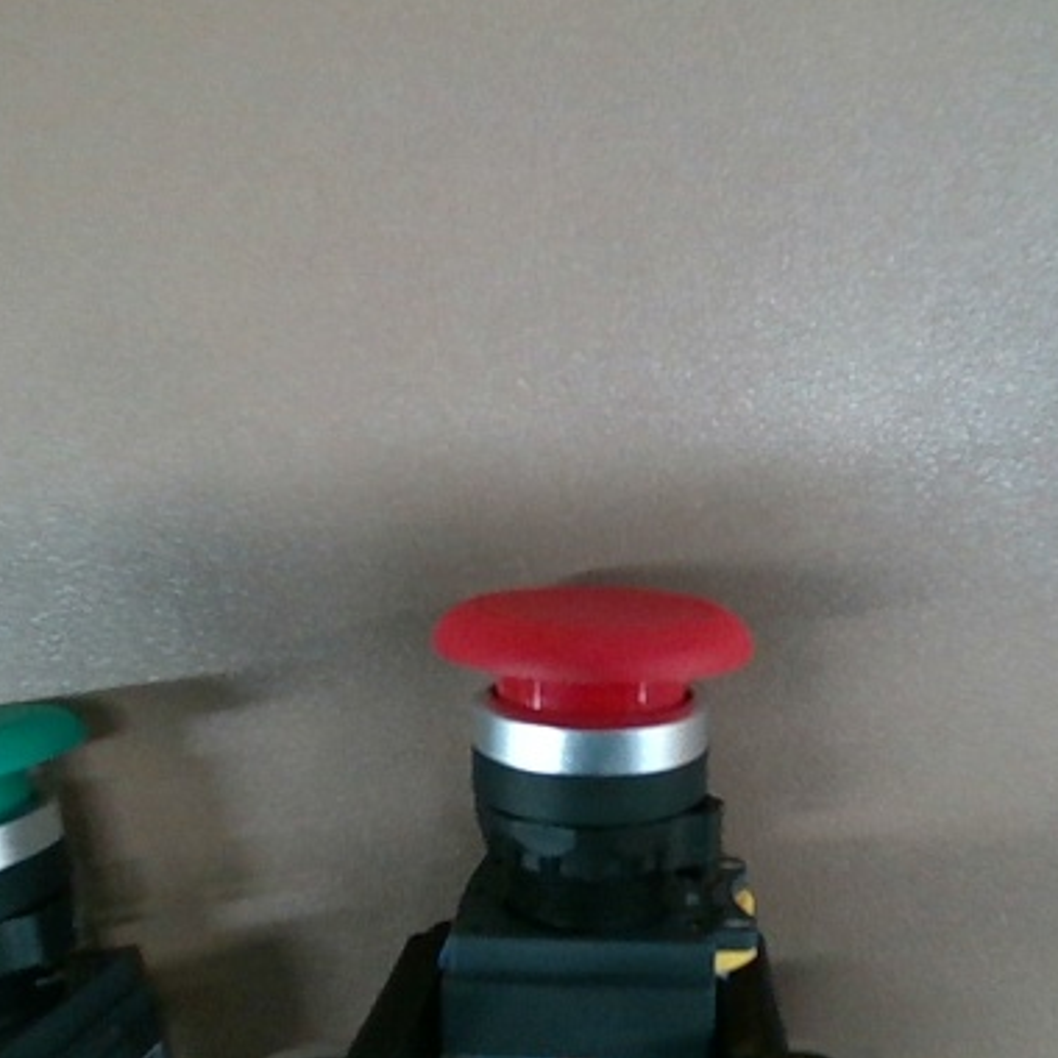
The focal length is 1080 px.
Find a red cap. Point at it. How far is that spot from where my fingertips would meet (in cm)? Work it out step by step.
Where the fingertips would meet: pixel (584, 989), depth ≈ 16.4 cm
Red cap: pixel (577, 655), depth ≈ 12.9 cm
Forward = object depth - fingertip depth = 12.9 - 16.4 = -3.5 cm
Right of the fingertips ≈ 0.1 cm
Down from the fingertips ≈ -5.3 cm
Distance = sqrt(forward^2 + right^2 + down^2) = sqrt((-3.5)^2 + 0.1^2 + (-5.3)^2) = 6.4 cm
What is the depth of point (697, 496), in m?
0.15
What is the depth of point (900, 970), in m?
0.16
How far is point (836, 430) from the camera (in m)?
0.15
